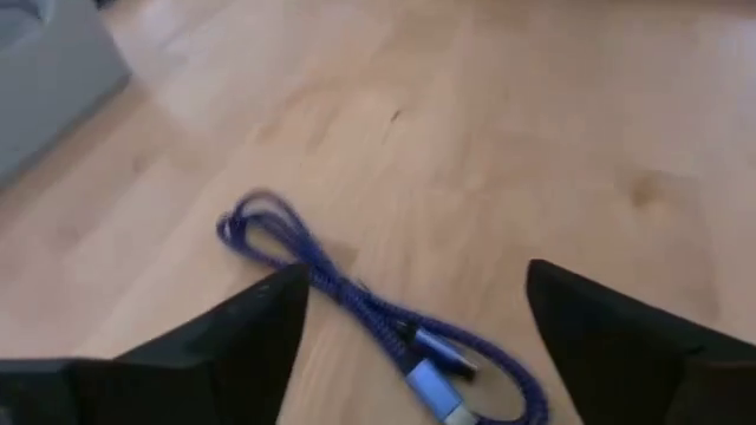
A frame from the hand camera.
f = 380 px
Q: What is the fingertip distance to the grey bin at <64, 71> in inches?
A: That's about 10.7 inches.
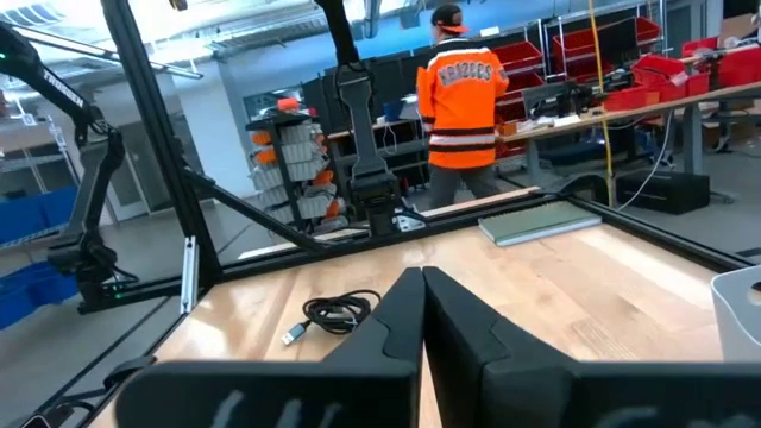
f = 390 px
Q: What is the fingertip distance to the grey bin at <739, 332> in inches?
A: That's about 11.0 inches.
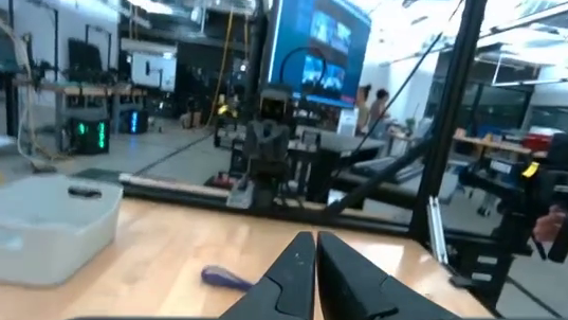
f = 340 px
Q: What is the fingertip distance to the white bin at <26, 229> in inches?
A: That's about 15.7 inches.
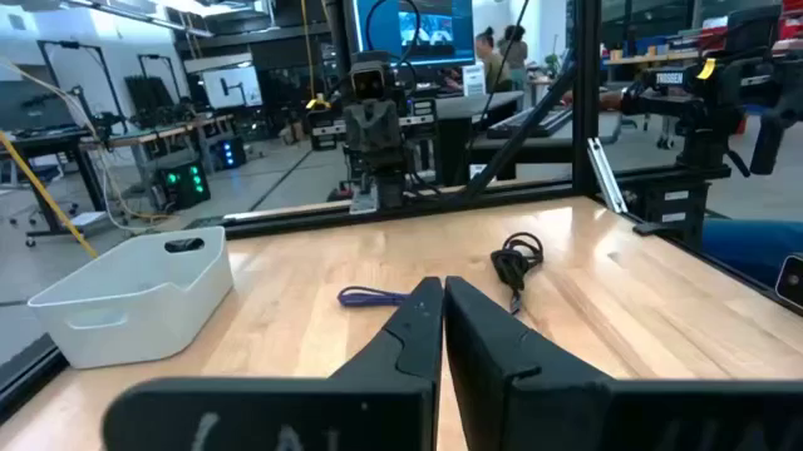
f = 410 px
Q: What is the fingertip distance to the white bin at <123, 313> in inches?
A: That's about 16.1 inches.
